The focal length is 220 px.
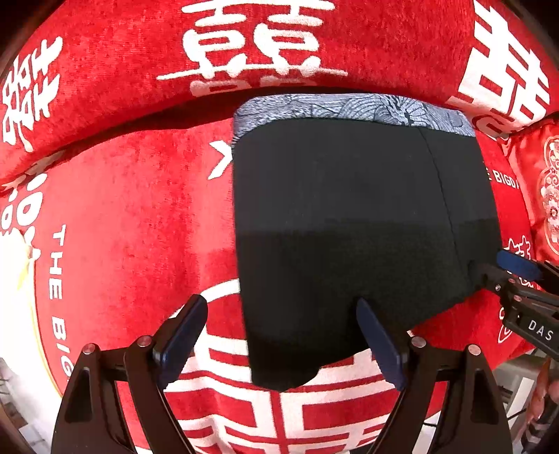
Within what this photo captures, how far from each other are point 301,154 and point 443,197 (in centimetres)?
11.2

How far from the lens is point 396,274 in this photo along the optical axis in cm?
11.4

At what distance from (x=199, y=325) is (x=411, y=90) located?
0.318 metres

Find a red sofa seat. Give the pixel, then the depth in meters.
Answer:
(139,217), 0.196 meters

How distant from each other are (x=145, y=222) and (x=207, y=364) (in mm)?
162

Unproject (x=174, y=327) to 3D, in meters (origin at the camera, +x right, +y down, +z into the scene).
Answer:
(-0.045, 0.039, 0.079)

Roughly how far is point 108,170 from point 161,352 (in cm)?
25.2

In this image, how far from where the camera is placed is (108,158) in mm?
200

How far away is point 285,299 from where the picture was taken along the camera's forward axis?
0.114m

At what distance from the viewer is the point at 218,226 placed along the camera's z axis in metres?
0.210

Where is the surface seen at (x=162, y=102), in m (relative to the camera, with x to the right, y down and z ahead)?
(-0.128, -0.146, 0.175)

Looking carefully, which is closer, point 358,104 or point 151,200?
point 358,104

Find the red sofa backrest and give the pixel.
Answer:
(244,45)

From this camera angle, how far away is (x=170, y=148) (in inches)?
8.70

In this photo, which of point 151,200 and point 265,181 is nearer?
point 265,181

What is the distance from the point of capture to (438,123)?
14.0 centimetres

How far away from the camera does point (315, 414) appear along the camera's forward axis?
152 millimetres

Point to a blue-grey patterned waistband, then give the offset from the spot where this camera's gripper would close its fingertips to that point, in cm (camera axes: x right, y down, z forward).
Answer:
(349,108), offset (5.1, -13.0, 0.2)

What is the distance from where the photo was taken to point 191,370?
177 mm
